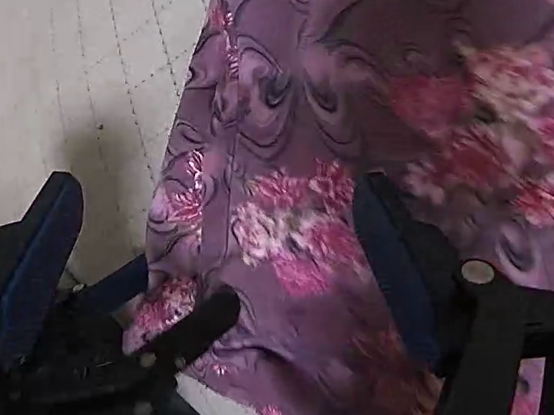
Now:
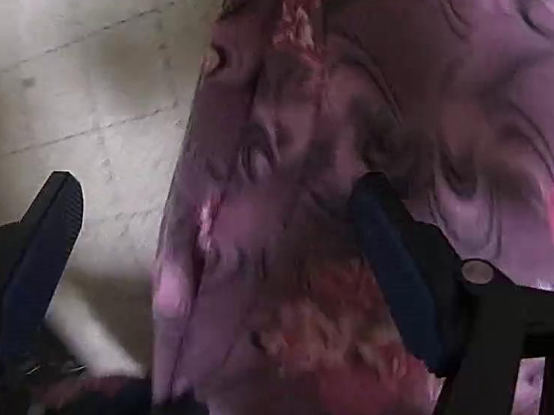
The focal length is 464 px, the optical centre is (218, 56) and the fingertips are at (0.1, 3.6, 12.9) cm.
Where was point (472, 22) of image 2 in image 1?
[308, 0]
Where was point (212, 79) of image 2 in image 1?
[188, 86]
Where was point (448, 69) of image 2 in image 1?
[300, 32]
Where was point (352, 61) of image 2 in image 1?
[249, 48]
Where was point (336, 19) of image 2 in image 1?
[238, 29]
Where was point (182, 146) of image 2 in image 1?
[172, 127]
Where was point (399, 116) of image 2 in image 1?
[280, 70]
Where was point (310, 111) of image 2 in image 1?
[235, 85]
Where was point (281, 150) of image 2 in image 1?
[224, 112]
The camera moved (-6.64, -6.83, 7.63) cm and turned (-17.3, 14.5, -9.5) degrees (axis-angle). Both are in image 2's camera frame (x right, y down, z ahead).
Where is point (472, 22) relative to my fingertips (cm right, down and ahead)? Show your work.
Same point in image 1: (308, 0)
Lens distortion: too large to triangulate
Depth by eye ≈ 10.9 cm
Right of the camera ≈ 6.7 cm
Down from the camera ≈ -0.9 cm
From the fingertips = (right, down, depth) − fingertips = (6.7, -0.9, 10.9) − (0.1, 3.6, 12.9) = (6.6, -4.5, -2.0) cm
Between the fingers? no
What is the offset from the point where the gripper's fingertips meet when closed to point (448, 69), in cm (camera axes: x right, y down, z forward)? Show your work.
Same point in image 1: (300, 32)
Lens distortion: too large to triangulate
Depth by eye ≈ 11.3 cm
Right of the camera ≈ 6.2 cm
Down from the camera ≈ 0.3 cm
From the fingertips = (right, down, depth) − fingertips = (6.2, 0.3, 11.3) − (0.1, 3.6, 12.9) = (6.1, -3.3, -1.6) cm
Between the fingers? no
